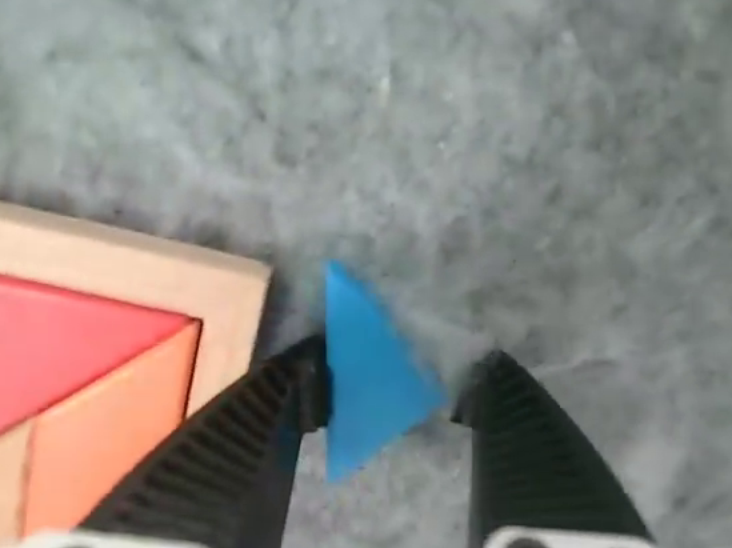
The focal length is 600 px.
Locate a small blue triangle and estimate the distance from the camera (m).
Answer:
[368, 371], 0.115 m

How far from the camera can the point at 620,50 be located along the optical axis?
0.338 feet

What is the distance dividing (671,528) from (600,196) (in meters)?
0.080

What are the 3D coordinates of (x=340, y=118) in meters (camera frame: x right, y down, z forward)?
(-0.004, -0.027, 0.105)

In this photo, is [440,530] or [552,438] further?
[440,530]

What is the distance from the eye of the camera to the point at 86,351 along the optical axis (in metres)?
0.109

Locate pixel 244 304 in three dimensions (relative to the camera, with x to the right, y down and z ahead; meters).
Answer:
(-0.022, 0.005, 0.108)

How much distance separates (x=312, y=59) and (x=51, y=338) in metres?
0.067

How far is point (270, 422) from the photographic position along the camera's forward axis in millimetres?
100

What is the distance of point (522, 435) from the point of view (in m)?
0.098

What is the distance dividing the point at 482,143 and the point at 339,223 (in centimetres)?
2.9

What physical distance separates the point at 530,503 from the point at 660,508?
0.226 feet

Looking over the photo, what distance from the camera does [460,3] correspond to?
0.100 meters

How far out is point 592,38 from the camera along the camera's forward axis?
0.336ft

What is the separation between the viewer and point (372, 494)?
0.132 meters

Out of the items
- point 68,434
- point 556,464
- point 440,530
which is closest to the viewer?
point 556,464

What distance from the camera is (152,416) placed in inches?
4.48
